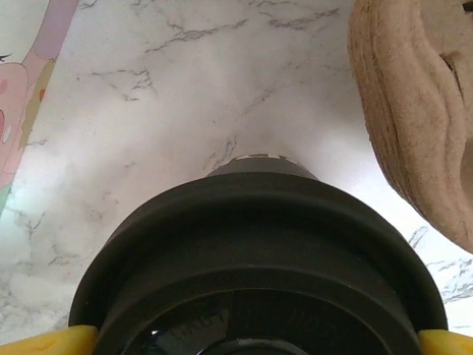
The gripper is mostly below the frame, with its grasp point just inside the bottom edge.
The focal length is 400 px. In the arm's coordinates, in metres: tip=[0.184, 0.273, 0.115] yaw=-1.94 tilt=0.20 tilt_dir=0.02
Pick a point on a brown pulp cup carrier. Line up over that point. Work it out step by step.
Brown pulp cup carrier: pixel (465, 37)
Spot straight below the gripper: (258, 345)
Offset right in the picture ≈ 0.065 m
Offset up in the picture ≈ 0.074 m
Picture right, in the arm's axes = (cos(yaw), sin(yaw)) = (cos(-1.94), sin(-1.94)) = (-0.361, -0.933)
Picture up, in the arm's axes = (-sin(yaw), cos(yaw)) = (0.933, -0.361)
Move = offset right · picture right + offset up · picture up = 0.065 · (-0.361, -0.933) + 0.074 · (0.933, -0.361) = (0.046, -0.087) m
Target = tip + move = (0.184, 0.273) + (0.046, -0.087) = (0.230, 0.186) m
Length of the move = √(0.046² + (-0.087)²) = 0.098 m
Already lined up (within 0.02 m)? 0.098 ≥ 0.02, so no
